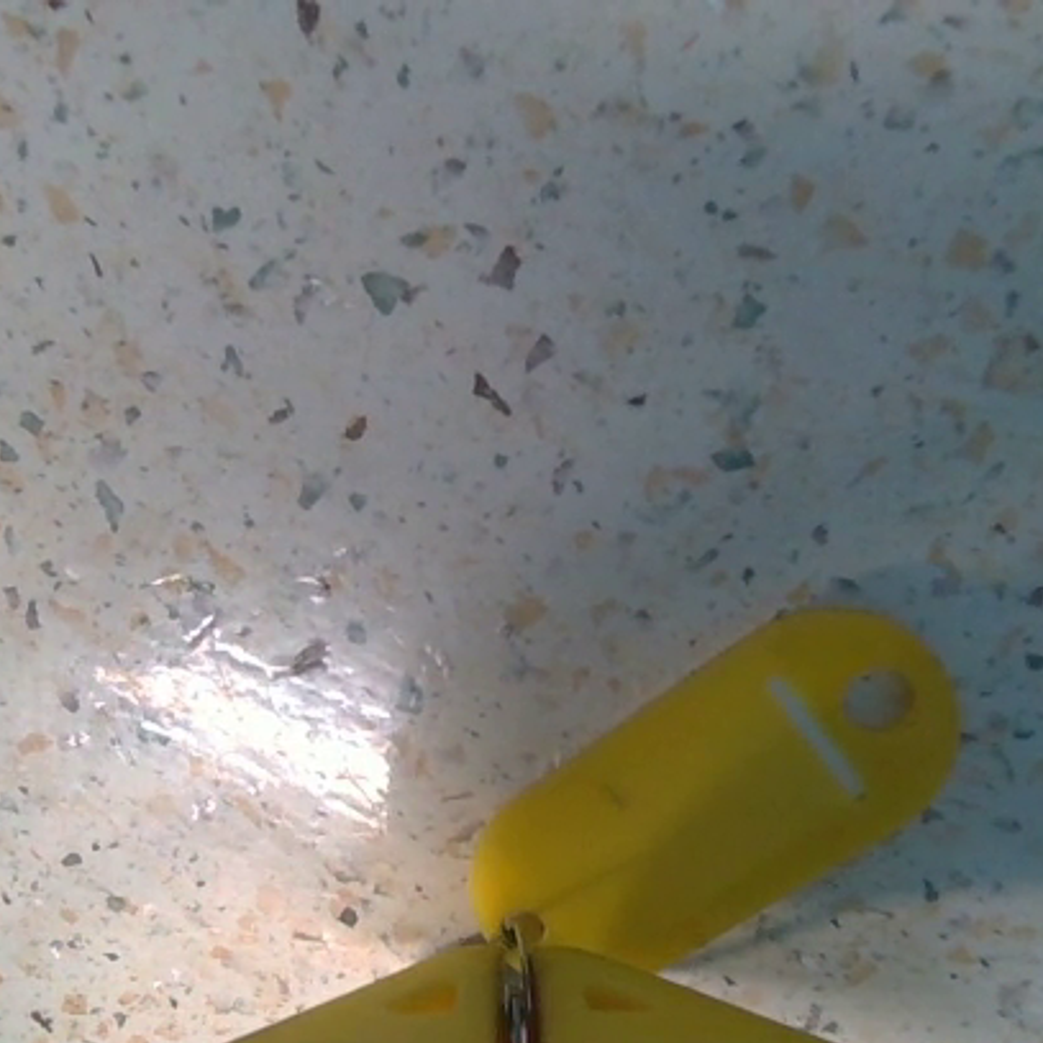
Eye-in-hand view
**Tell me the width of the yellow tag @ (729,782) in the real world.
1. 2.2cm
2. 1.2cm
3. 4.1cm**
1

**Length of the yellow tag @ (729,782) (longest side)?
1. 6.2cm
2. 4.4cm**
2

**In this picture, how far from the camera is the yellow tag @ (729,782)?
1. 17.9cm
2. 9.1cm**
2

